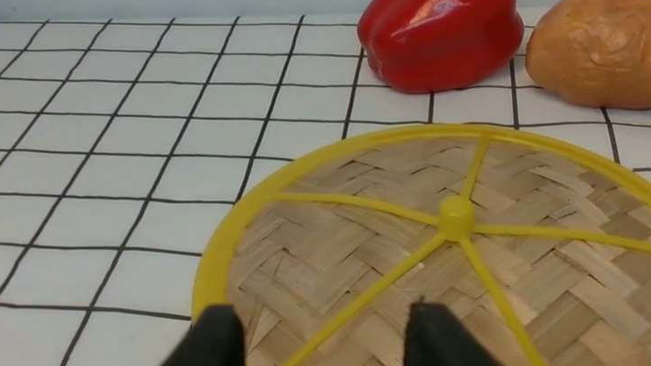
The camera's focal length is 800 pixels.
[request] Does point (154, 37) lie farther from the camera than point (620, 223)?
(A) No
(B) Yes
[reply] B
[request] How far into the scene is point (94, 242), counting from the camera?
(A) 0.624 metres
(B) 0.388 metres
[reply] B
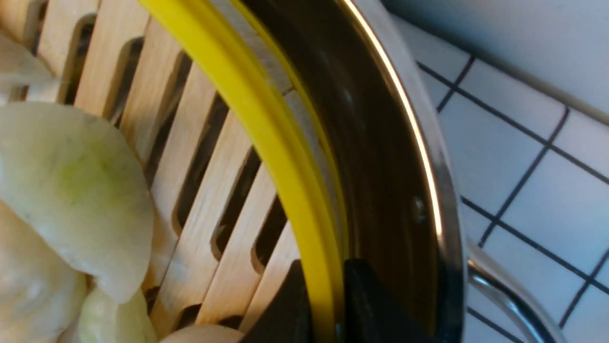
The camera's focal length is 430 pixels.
[request] Does point (530, 273) lie farther from the camera than point (449, 323)?
(A) Yes
(B) No
[reply] A
[request] How far into the scene is point (500, 238), counting from the camera?
(A) 0.183 metres
(B) 0.039 metres
(C) 0.084 metres
[reply] A
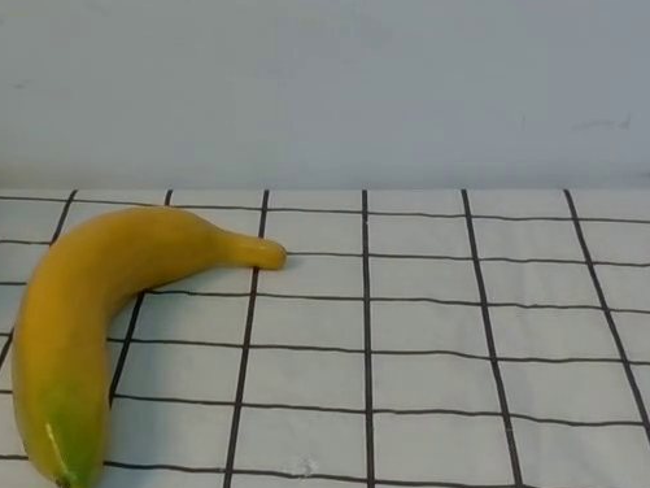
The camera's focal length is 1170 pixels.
[request] Does point (572, 240) lie farther from the camera than point (414, 431)?
(A) No
(B) Yes
[reply] B
[request] How far into the scene is point (402, 322), counting from the camera?
(A) 0.328 metres
(B) 0.491 metres
(C) 0.219 metres
(D) 0.147 metres
[reply] B
